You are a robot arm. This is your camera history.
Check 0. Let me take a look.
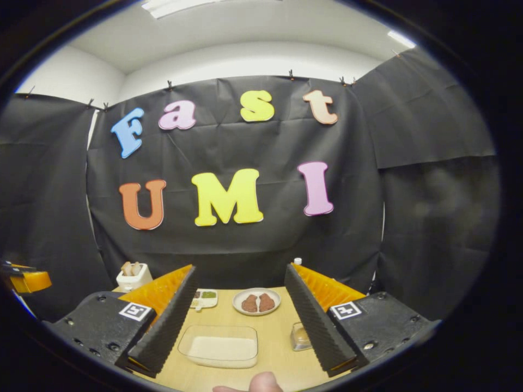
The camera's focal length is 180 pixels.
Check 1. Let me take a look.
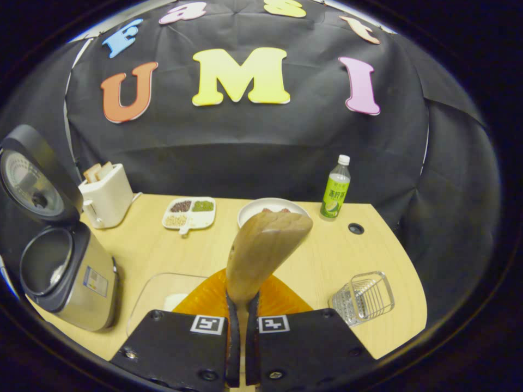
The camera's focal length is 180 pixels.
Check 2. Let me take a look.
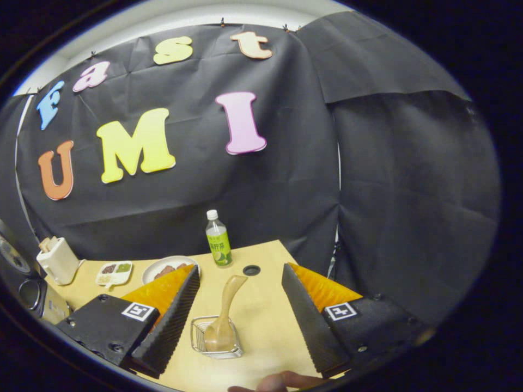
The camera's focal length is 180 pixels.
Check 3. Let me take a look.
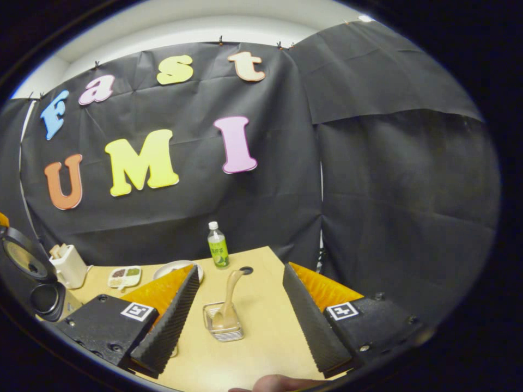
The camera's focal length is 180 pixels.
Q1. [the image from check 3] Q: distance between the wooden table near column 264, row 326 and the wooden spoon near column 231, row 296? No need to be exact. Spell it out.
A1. fourteen centimetres

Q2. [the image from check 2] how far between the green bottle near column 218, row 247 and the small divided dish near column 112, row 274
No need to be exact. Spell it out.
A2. forty-five centimetres

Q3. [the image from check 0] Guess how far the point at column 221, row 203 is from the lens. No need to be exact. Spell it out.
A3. eighty-eight centimetres

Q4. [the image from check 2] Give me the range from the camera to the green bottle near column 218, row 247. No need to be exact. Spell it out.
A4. forty-eight centimetres

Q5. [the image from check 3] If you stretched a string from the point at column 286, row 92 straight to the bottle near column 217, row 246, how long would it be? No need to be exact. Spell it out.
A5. ninety-seven centimetres

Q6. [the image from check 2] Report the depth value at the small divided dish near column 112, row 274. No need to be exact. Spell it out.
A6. forty centimetres

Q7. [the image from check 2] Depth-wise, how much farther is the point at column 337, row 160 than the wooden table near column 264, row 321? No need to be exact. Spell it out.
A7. fifty-one centimetres

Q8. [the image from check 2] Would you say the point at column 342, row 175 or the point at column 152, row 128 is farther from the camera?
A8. the point at column 342, row 175

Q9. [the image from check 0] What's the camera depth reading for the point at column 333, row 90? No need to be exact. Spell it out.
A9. ninety-eight centimetres

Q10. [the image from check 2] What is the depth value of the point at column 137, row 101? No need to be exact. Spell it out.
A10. fifty-one centimetres

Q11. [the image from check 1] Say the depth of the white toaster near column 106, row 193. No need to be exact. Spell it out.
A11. thirty-five centimetres

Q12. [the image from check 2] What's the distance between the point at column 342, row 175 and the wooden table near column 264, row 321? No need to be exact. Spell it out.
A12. seventy-seven centimetres

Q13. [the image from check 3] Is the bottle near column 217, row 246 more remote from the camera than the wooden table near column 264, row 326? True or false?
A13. true

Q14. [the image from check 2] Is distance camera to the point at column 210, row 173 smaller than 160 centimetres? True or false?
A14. true

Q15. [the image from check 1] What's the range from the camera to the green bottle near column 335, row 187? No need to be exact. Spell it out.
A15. forty-five centimetres

